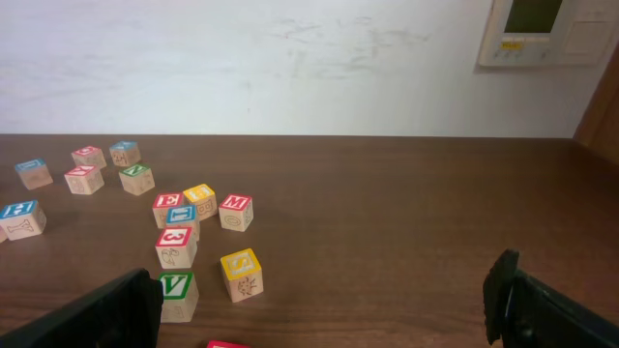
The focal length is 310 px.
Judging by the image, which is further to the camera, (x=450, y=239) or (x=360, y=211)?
(x=360, y=211)

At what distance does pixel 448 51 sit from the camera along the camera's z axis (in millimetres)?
555

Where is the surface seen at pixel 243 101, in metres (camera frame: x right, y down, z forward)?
(-0.120, -0.134, 0.593)

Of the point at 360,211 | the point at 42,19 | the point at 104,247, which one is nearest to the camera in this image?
the point at 104,247

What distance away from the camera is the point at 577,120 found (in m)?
0.628

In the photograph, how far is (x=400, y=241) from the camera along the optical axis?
364 mm

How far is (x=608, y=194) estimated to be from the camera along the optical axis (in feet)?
1.506

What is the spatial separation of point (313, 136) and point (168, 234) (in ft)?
1.212

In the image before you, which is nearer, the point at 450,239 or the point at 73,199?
the point at 450,239

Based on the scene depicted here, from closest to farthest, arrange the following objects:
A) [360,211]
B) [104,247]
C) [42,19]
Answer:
[104,247], [360,211], [42,19]

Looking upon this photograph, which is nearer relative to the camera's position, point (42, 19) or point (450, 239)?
point (450, 239)

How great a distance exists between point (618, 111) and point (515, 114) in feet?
0.516

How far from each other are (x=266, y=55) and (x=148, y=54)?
20.6 cm

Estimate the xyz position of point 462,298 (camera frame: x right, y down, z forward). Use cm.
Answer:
(14.8, 11.9, 29.5)

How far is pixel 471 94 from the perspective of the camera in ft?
1.953

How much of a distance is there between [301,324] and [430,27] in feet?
1.677

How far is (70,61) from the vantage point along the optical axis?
1.796 ft

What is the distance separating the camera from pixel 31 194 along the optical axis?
0.433m

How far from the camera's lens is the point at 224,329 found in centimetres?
26.5

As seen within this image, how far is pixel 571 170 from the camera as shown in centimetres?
52.4

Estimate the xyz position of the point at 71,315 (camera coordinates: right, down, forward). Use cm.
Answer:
(-4.7, 2.8, 6.2)

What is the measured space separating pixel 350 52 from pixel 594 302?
46.5 cm

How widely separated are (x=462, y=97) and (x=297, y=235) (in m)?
0.442
